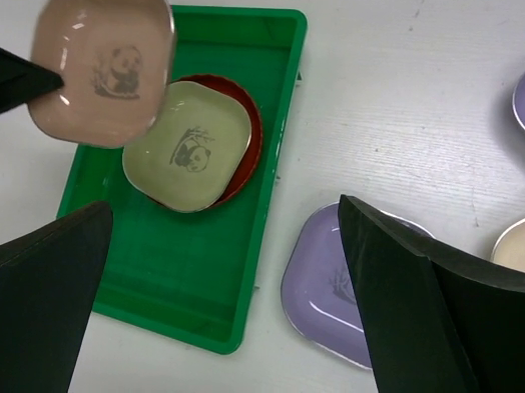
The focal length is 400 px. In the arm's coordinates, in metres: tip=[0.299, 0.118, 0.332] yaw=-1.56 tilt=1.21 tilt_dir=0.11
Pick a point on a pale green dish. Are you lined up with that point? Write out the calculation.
Pale green dish: at (183, 163)
Spot straight below the gripper: (308, 258)
Offset right in the picture ≈ -0.142 m
Offset up in the picture ≈ 0.116 m
Picture right, in the arm's axes = (cos(yaw), sin(yaw)) = (cos(-1.56), sin(-1.56)) = (0.011, -1.000)
Picture up, in the arm's axes = (-sin(yaw), cos(yaw)) = (1.000, 0.011)
Move = offset right * picture right + offset up * picture up = -0.142 * (0.011, -1.000) + 0.116 * (1.000, 0.011) = (0.114, 0.143) m
New position = tip + move = (0.299, 0.118) + (0.114, 0.143) = (0.413, 0.261) m
Distance to move = sqrt(0.114^2 + 0.143^2) = 0.183 m
Lined up (within 0.02 m)? 0.183 >= 0.02, so no
